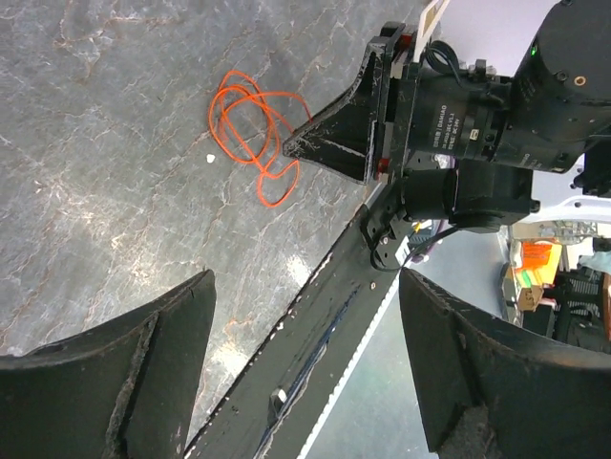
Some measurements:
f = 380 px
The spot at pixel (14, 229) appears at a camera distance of 196 millimetres.
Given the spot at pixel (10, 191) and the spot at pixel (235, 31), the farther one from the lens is the spot at pixel (235, 31).
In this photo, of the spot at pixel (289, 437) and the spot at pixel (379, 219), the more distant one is the spot at pixel (379, 219).
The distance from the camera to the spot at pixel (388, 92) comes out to 235 millimetres.
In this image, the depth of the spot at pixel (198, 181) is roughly 274 millimetres.
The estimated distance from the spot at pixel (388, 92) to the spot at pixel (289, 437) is 309 millimetres.
